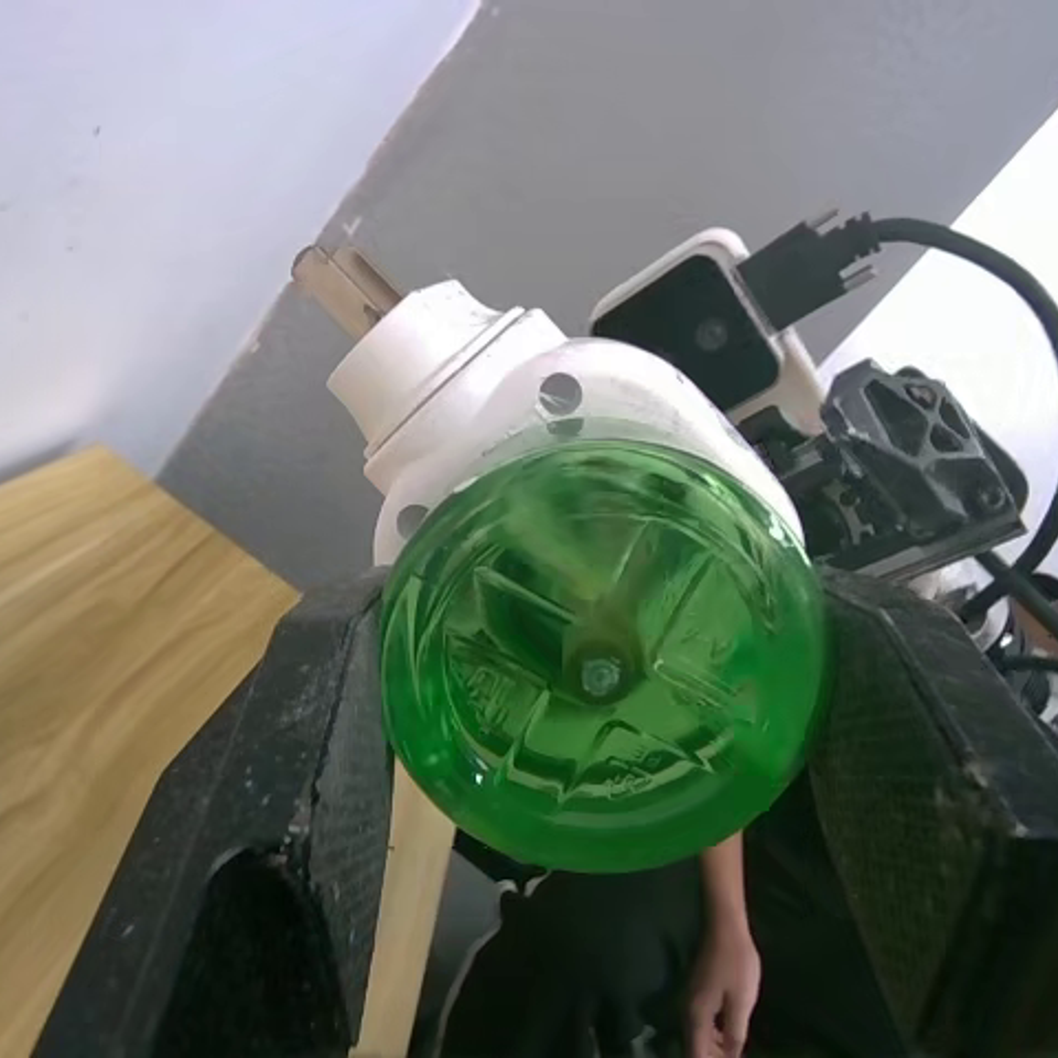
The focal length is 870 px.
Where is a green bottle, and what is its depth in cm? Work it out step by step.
Location: (602, 633)
Opposite edges: (382, 655), (823, 655)
Size in the image = 823 - 382 = 441 px
True size ≈ 4.3 cm
Distance from the camera = focal length · true size / size in the image = 870 · 4.3 / 441 = 8.5 cm
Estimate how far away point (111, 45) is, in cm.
30.6
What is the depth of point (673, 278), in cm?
21.2
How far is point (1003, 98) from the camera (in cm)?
57.8
